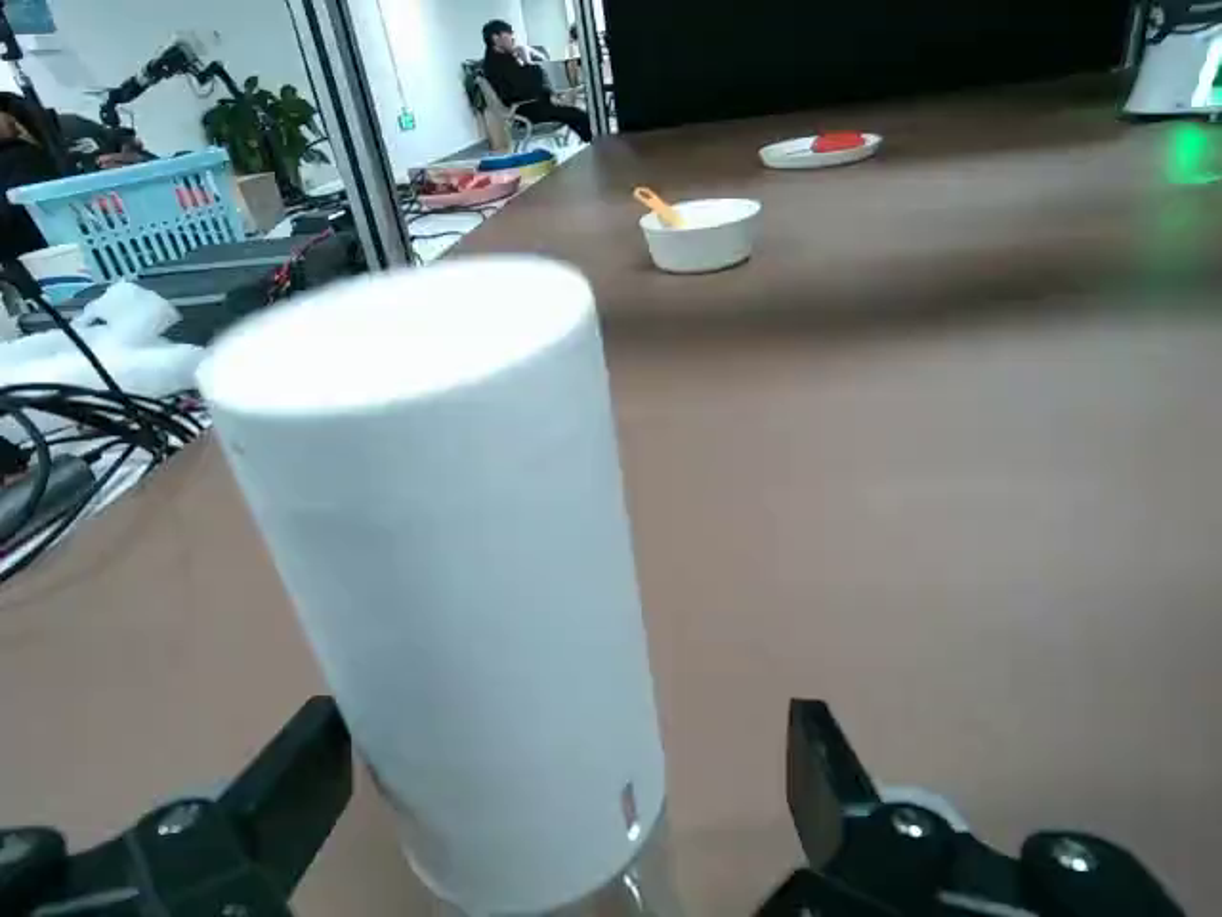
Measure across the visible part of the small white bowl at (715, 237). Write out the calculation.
Physical size ≈ 10.3 cm
Opposite edges: (646, 235), (753, 235)
Size in pixels = 753 - 646 = 107 px
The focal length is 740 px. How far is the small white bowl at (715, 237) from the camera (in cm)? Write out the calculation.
Depth = focal length × physical size / size in pixels = 740 × 10.3 / 107 = 71.2 cm
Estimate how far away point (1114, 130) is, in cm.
99.9
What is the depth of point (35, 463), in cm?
48.1
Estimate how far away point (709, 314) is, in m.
0.618
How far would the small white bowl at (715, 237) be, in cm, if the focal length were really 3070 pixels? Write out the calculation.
Depth = focal length × physical size / size in pixels = 3070 × 10.3 / 107 = 295.5 cm
